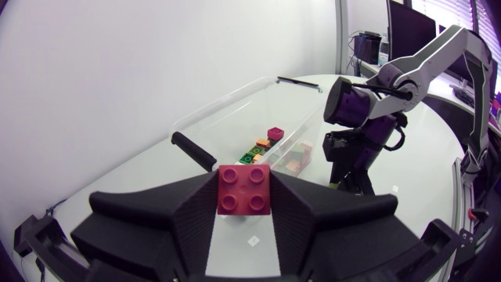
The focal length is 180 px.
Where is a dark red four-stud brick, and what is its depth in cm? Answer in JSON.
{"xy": [244, 188], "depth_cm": 9.7}
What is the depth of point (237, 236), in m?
0.283
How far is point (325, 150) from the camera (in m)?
0.264
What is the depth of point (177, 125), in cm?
29.6
